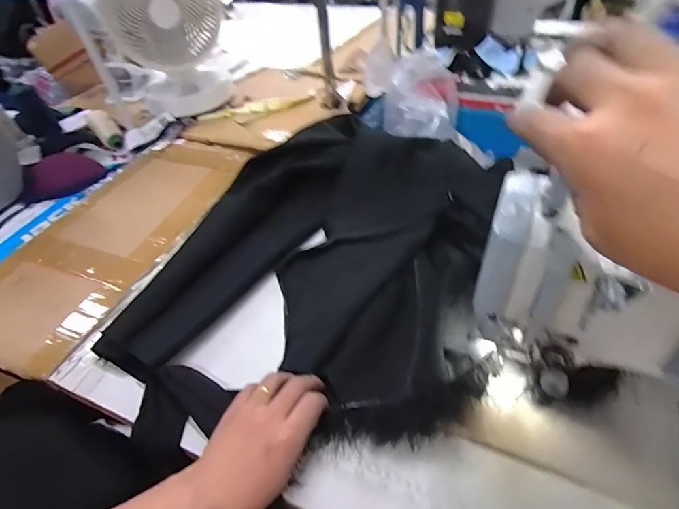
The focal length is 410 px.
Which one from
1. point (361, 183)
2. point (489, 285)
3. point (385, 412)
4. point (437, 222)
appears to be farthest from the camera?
point (361, 183)

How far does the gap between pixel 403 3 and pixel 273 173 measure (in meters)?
0.55

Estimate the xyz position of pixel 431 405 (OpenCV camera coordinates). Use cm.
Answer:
(9.1, 15.0, 41.0)

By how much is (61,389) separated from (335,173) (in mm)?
469

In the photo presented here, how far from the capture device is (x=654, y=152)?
0.525 feet

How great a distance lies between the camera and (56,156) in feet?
2.64

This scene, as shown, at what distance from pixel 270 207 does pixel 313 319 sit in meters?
0.22

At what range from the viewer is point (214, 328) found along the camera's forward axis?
0.52m

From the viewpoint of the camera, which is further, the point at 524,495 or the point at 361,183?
the point at 361,183

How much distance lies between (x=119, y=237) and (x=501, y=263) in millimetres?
705

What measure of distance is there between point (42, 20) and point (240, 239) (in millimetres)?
1135

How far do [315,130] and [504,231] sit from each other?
506 mm

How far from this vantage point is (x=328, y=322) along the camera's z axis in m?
0.49

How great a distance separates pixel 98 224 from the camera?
750 mm

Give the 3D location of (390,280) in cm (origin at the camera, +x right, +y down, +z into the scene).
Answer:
(6.5, 3.3, 51.8)

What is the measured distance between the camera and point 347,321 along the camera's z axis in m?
0.49

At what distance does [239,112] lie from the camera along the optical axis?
871 mm

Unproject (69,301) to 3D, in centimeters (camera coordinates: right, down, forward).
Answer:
(-40.1, 6.9, 61.0)

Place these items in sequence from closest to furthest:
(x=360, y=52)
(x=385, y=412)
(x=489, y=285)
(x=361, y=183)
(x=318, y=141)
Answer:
(x=489, y=285) < (x=385, y=412) < (x=361, y=183) < (x=318, y=141) < (x=360, y=52)

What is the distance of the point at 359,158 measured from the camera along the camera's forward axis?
661 mm

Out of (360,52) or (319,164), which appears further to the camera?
(360,52)

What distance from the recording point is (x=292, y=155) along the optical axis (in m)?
0.68

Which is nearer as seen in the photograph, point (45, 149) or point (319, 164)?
point (319, 164)
